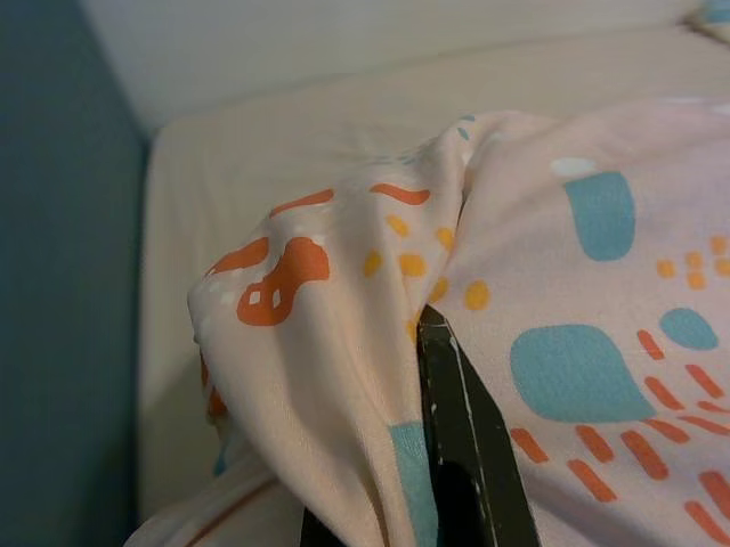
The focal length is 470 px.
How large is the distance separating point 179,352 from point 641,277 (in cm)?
45.9

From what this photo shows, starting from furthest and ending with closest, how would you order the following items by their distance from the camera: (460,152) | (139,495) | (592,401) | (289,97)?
(289,97)
(139,495)
(460,152)
(592,401)

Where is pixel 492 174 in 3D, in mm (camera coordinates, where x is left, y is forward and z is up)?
(-36, 137, 29)

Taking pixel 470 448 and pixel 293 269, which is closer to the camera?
pixel 470 448

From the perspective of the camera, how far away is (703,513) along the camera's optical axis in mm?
82

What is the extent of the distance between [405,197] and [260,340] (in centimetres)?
5.6

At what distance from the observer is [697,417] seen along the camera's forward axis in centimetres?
10.0

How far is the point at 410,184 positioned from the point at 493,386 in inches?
2.35

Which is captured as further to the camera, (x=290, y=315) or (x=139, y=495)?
(x=139, y=495)

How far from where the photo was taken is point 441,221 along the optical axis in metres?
0.12

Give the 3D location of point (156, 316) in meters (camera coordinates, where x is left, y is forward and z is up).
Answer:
(0.235, 0.513, -0.048)

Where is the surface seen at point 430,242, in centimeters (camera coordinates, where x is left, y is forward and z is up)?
(-1.5, 11.4, 0.8)

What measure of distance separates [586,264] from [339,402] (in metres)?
0.08

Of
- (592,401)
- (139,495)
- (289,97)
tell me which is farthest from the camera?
(289,97)

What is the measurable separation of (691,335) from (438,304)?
0.208 feet

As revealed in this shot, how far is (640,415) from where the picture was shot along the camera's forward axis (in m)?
0.10

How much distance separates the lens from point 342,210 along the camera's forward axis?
0.389ft

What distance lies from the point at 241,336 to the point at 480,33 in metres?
0.89

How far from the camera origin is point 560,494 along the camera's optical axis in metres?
0.08

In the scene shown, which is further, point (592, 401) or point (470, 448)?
point (592, 401)

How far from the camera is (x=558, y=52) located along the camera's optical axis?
34.24 inches

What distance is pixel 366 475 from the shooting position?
6.7cm

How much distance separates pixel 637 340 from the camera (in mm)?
111
